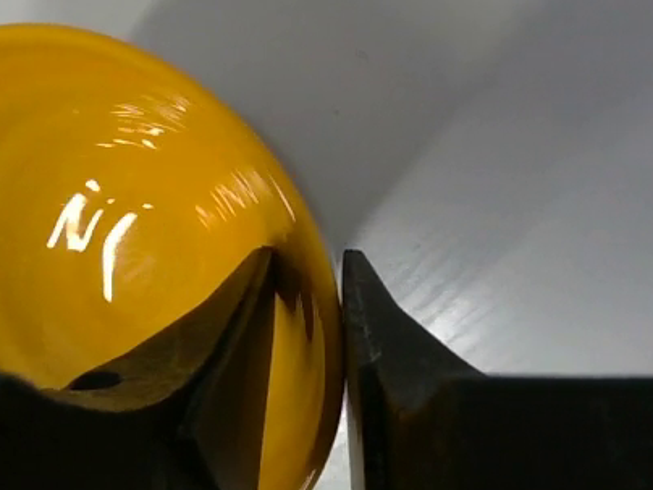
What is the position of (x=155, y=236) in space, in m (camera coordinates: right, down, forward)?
(-0.049, -0.003, 0.183)

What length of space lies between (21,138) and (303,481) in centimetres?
10.9

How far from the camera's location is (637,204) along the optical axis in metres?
0.18

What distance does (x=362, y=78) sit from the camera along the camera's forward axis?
7.21 inches

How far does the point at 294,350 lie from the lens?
0.486ft

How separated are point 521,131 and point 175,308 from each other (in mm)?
112

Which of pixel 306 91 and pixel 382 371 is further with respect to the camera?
pixel 306 91

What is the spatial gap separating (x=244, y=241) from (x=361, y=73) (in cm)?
6.0

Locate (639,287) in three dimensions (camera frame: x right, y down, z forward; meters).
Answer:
(0.092, 0.012, 0.187)

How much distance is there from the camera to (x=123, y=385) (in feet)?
0.24

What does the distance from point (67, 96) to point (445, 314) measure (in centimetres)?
12.6

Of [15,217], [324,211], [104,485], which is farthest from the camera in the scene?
[324,211]

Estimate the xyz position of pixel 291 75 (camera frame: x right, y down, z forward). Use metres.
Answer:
(-0.010, -0.051, 0.187)

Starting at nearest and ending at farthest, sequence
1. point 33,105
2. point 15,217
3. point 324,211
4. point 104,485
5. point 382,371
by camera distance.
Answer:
point 104,485
point 382,371
point 33,105
point 15,217
point 324,211

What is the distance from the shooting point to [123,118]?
161 mm

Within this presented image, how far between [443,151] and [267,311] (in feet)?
0.27

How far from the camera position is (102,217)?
7.17 inches

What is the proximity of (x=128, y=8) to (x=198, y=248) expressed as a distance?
3.08 inches

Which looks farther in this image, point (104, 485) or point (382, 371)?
point (382, 371)

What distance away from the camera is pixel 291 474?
0.463 feet

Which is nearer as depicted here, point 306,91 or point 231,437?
point 231,437

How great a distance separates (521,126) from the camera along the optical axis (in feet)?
0.59

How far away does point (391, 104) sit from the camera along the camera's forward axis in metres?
0.18
